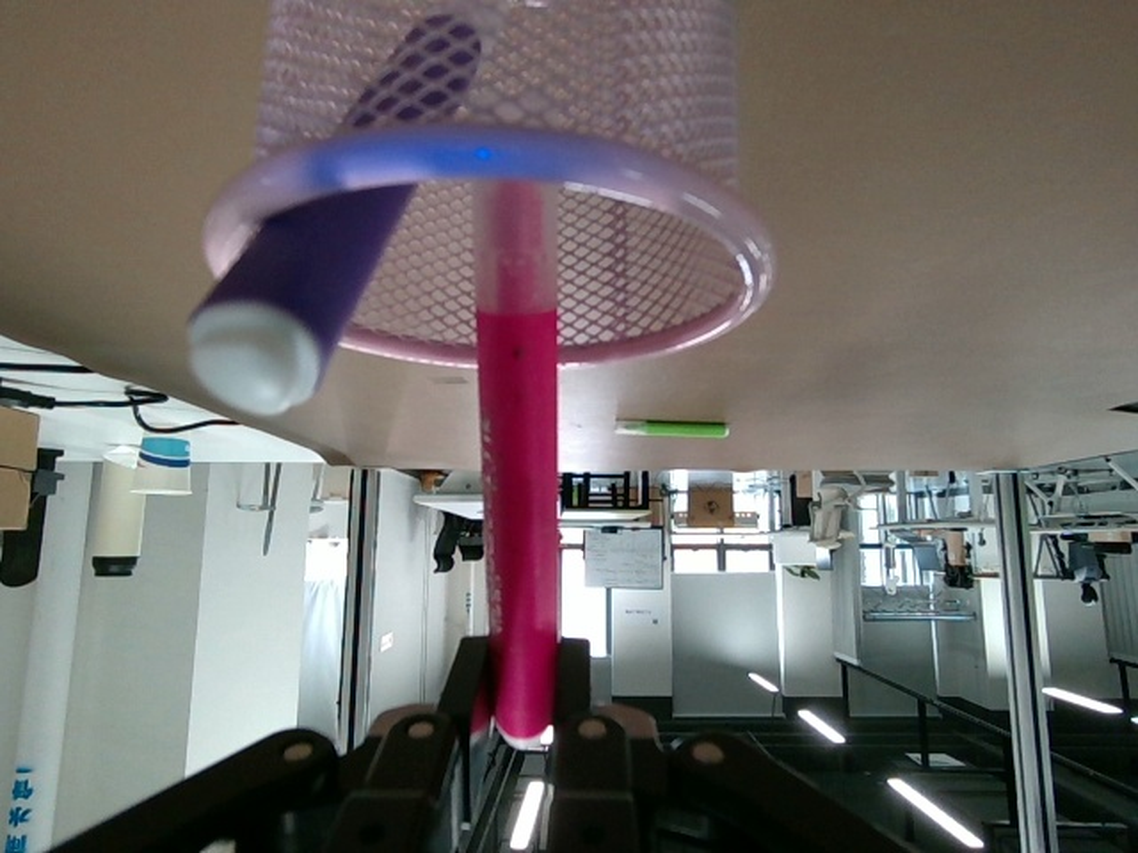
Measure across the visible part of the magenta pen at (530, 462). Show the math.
Real size ≈ 1.4 cm
Edges: (482, 464), (557, 462)
Size in pixels = √((557 - 482)² + (464 - 462)²) = 75 px
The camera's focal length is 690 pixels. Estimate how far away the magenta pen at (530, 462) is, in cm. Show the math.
Depth = focal length × real size / size in pixels = 690 × 1.4 / 75 = 12.9 cm
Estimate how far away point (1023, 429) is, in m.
0.824
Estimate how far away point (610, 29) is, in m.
0.088
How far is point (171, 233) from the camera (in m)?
0.319
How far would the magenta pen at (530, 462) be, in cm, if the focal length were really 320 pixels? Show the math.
Depth = focal length × real size / size in pixels = 320 × 1.4 / 75 = 6.0 cm
